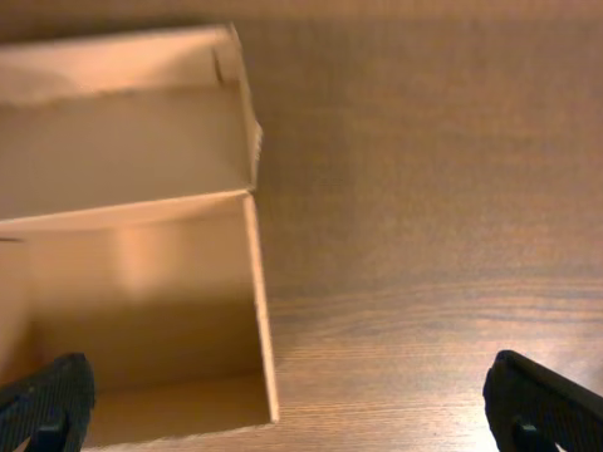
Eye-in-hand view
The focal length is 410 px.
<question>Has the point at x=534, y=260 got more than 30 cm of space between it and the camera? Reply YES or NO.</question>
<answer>YES.</answer>
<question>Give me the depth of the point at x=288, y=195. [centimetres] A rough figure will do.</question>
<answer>Somewhere near 34 cm.</answer>
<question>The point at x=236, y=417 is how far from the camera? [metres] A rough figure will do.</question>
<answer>Around 0.25 m.</answer>
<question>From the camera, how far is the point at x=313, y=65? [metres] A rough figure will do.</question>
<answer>About 0.35 m.</answer>
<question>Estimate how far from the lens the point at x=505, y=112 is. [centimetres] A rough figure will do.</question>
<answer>Around 36 cm.</answer>
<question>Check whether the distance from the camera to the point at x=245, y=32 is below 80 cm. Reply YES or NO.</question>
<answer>YES.</answer>
